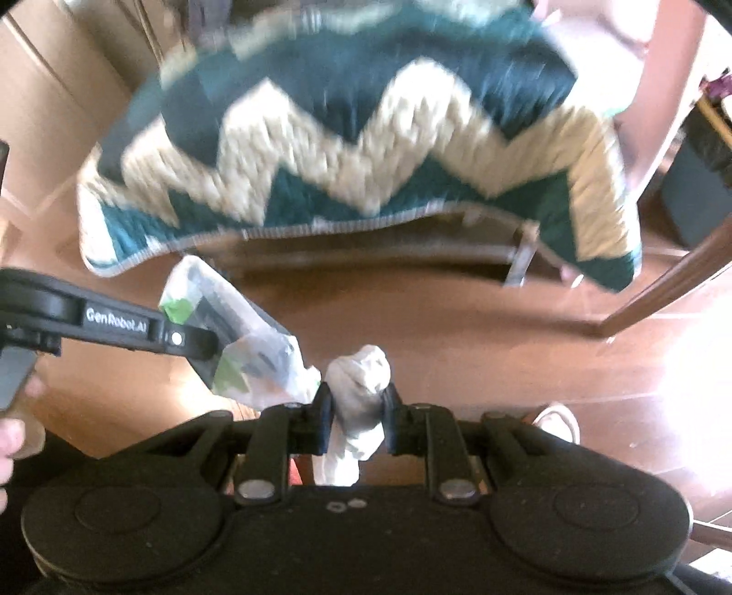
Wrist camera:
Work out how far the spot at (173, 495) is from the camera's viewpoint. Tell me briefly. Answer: 1.9 inches or so.
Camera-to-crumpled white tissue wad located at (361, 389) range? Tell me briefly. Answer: 5.0 inches.
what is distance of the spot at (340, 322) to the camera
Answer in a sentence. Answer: The camera is 23.1 inches from the spot at (340, 322).
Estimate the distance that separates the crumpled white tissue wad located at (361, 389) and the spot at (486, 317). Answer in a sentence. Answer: My estimate is 18.0 inches.
